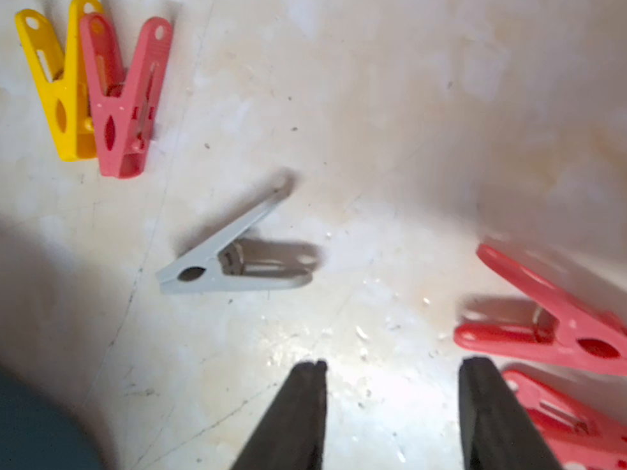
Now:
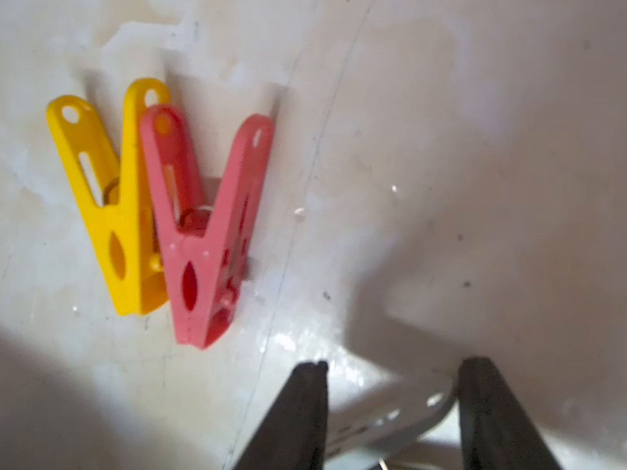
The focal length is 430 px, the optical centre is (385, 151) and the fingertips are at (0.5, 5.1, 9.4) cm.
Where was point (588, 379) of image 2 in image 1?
[365, 187]
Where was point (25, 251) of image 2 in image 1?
out of view
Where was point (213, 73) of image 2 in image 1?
out of view
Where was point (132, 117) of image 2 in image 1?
[74, 18]
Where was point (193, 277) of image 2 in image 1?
[112, 126]
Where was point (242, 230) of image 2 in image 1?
[149, 98]
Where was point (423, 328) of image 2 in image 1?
[267, 161]
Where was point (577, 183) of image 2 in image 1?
[357, 58]
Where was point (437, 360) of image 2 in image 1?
[277, 182]
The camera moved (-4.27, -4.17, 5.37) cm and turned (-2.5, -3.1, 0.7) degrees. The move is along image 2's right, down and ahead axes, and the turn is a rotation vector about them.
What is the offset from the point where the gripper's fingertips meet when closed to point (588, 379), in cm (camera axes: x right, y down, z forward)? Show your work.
Match in image 1: (365, 187)
Lens distortion: small
Corrected for the turn = (365, 187) rotated by (2.5, 3.1, -0.7) degrees = (389, 168)
Parallax in y = 168 − 379 = -211 px
Pixels from centre = 168 − 151 = 17 px
Depth = (focal length × move down − pixels from centre × move ahead) ÷ parallax = (430 × (-4.17) − 17 × 5.37) ÷ (-211) = (-1793.1 − 91.29) ÷ (-211) = -1884.39 ÷ (-211) = 8.9 cm
Right of the camera ≈ 4.2 cm
Down from the camera ≈ 4.4 cm
Offset = (right, down, depth) − fingertips = (4.2, 4.4, 8.9) − (0.5, 5.1, 9.4) = (3.7, -0.7, -0.5) cm
Would the fingertips close on that exact spot? maybe
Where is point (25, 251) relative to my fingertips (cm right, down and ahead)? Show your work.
Match in image 1: out of view, so can't triangulate
Estimated depth ≈ 13.2 cm
Right of the camera ≈ -11.1 cm
Down from the camera ≈ 2.9 cm
Offset = (right, down, depth) − fingertips = (-11.1, 2.9, 13.2) − (0.5, 5.1, 9.4) = (-11.6, -2.2, 3.8) cm
Would the fingertips close on that exact spot? no
